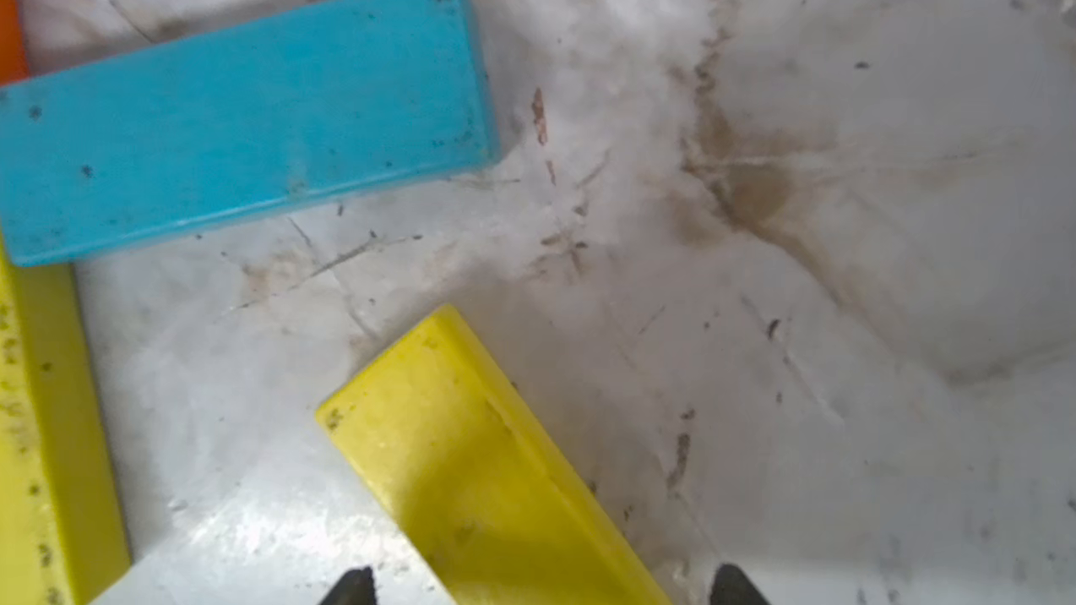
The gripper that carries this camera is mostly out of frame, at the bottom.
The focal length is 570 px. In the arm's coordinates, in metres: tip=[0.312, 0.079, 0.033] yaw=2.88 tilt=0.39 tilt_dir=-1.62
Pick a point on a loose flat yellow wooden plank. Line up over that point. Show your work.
Loose flat yellow wooden plank: pixel (510, 527)
Going straight down, the gripper lands at: (550, 579)
Error right in the image ≈ -0.008 m
Error up in the image ≈ 0.009 m
Image right, in the arm's axes = (cos(yaw), sin(yaw)) = (cos(2.88), sin(2.88)) = (-0.966, 0.259)
Image up, in the arm's axes = (-sin(yaw), cos(yaw)) = (-0.259, -0.966)
Move = error right × image right + error up × image up = -0.008 × (-0.966, 0.259) + 0.009 × (-0.259, -0.966) = (0.005, -0.011) m
Goal = tip + move = (0.312, 0.079) + (0.005, -0.011) = (0.317, 0.068) m
Length of the move = √(0.005² + (-0.011)²) = 0.012 m
Lined up already (within 0.02 m)? 0.012 < 0.02, so yes
